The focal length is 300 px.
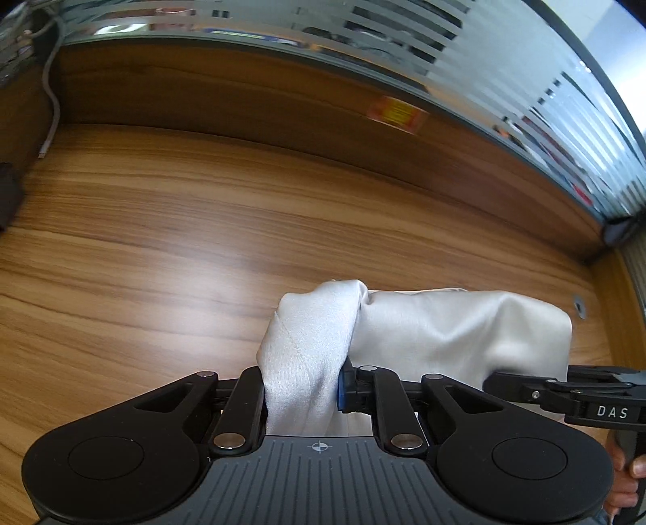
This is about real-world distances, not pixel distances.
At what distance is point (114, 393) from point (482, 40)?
55.6cm

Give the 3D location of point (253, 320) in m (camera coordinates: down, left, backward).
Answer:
(0.042, 0.060, -0.253)

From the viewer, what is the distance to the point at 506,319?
0.586 ft

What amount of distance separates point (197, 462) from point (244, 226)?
267 mm

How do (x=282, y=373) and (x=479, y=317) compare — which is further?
(x=479, y=317)

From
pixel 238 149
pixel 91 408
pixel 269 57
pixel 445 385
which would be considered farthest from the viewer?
pixel 238 149

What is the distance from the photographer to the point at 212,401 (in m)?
0.085

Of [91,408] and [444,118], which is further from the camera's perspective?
[444,118]

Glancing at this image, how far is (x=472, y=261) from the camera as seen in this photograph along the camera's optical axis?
396 mm

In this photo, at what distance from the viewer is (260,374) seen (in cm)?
10.1

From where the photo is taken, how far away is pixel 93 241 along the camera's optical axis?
0.229 m

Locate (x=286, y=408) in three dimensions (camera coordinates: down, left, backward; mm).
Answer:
(50, 13, -100)

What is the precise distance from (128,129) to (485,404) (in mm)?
450

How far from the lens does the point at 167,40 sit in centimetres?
23.8

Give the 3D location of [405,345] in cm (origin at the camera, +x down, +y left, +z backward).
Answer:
(4.5, -5.0, -17.1)

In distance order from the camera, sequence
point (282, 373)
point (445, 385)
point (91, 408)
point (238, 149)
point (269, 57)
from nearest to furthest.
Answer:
point (445, 385) < point (282, 373) < point (91, 408) < point (269, 57) < point (238, 149)

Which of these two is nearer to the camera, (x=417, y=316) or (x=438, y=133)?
(x=417, y=316)

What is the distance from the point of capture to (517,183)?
15.64 inches

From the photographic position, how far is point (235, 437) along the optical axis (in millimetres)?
60

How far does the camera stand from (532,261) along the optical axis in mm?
466

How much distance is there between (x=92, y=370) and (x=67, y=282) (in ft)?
0.288

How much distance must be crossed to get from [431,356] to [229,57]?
0.372m

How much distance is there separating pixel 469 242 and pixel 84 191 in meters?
0.515
